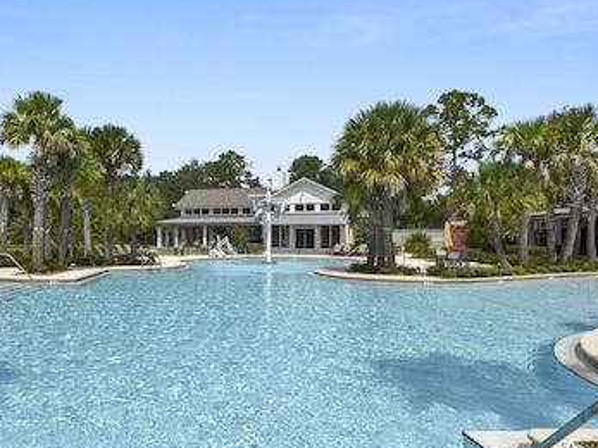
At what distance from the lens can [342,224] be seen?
48.9 metres

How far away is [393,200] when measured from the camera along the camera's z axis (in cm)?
2689

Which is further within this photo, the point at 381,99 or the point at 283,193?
the point at 283,193

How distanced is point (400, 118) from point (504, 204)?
6865 millimetres

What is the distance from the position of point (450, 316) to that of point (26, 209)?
2607 centimetres

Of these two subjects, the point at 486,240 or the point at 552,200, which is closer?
the point at 552,200

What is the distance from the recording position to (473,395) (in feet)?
26.2

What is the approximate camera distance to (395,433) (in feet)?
21.4

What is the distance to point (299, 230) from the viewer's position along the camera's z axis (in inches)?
2009

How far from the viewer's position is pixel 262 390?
7813 mm

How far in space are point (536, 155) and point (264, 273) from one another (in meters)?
15.3

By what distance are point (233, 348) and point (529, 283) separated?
707 inches

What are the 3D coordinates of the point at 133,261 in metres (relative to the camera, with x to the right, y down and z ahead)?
(-9.30, 2.08, 30.96)

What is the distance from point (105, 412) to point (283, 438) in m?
2.17

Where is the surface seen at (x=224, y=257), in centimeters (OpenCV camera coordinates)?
(-538, 241, 4044)

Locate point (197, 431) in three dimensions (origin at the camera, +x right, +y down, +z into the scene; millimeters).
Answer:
(-1126, 2290, 6148)

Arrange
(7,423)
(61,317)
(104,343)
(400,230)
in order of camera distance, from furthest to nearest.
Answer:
(400,230) > (61,317) > (104,343) > (7,423)

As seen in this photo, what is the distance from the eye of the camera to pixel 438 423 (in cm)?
685

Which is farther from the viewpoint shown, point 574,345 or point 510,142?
point 510,142

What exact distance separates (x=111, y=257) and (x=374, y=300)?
18.5 metres

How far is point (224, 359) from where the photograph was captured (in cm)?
947

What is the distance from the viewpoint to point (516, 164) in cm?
3069

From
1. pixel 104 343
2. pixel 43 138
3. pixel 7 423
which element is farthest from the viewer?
pixel 43 138
